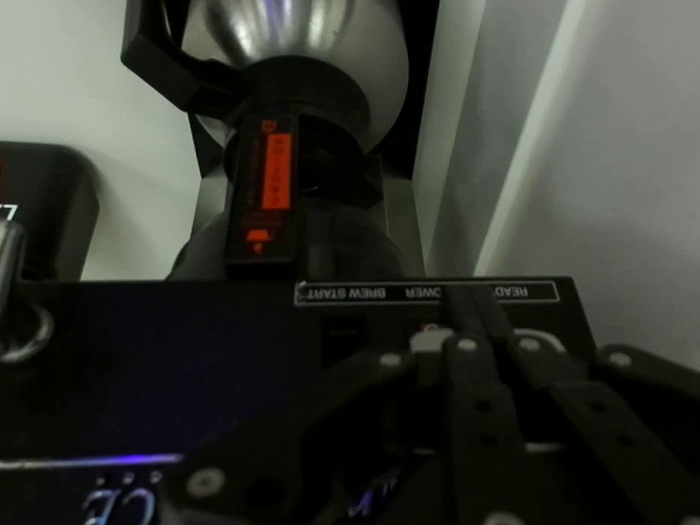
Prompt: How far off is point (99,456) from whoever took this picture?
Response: 15.2cm

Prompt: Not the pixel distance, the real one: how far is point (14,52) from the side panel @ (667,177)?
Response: 52.6cm

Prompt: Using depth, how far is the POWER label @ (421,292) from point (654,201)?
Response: 14.0cm

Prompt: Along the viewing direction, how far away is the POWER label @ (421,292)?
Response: 19.1cm

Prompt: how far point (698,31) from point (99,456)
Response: 26.5cm

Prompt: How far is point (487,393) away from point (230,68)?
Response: 29.8cm

